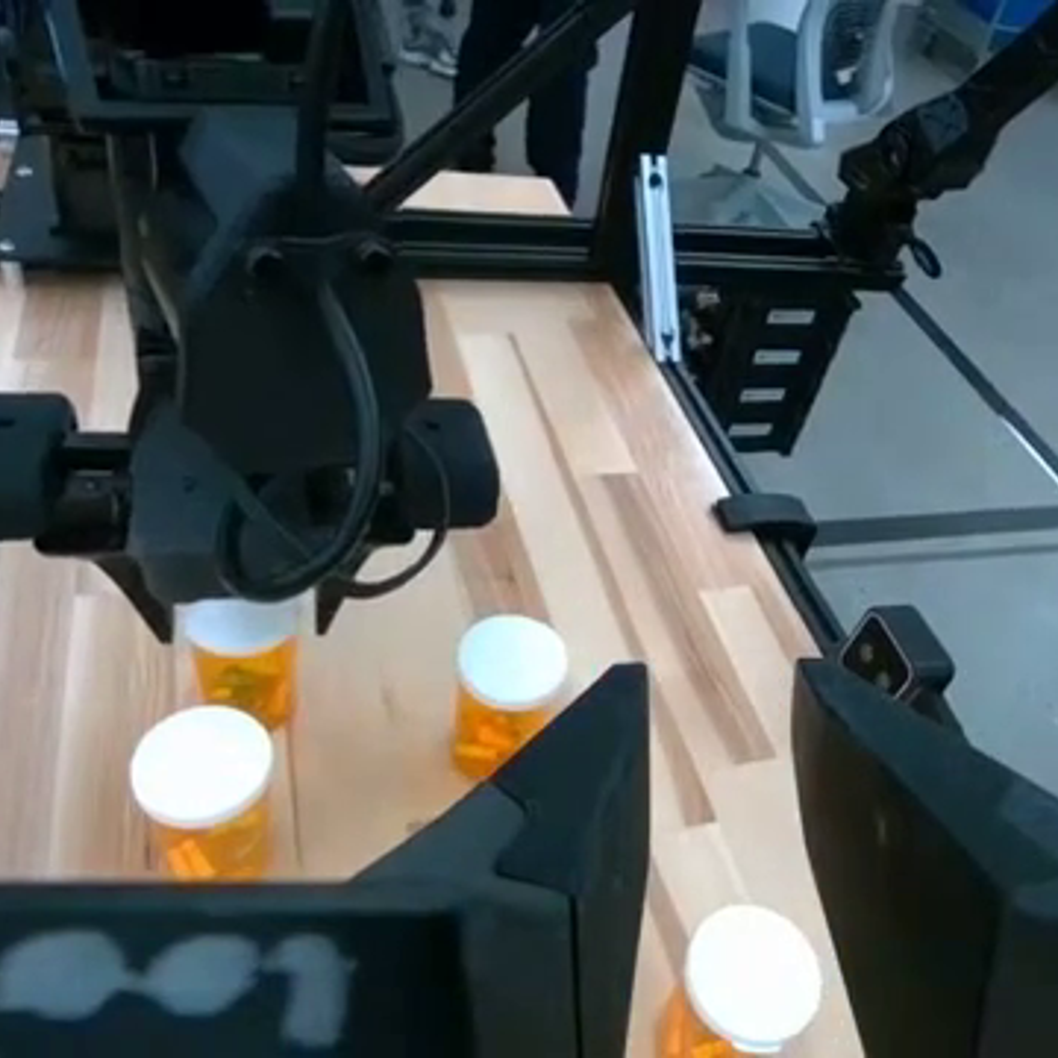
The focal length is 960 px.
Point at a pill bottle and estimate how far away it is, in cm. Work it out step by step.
Location: (204, 750)
Opposite edges: (133, 793), (265, 793)
Apparent span = 265 - 133 = 132 px
Physical span ≈ 4.2 cm
Depth = focal length · physical span / apparent span = 960 · 4.2 / 132 = 30.5 cm
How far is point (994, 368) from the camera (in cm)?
263.7
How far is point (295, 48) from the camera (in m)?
0.257
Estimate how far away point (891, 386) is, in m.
2.455
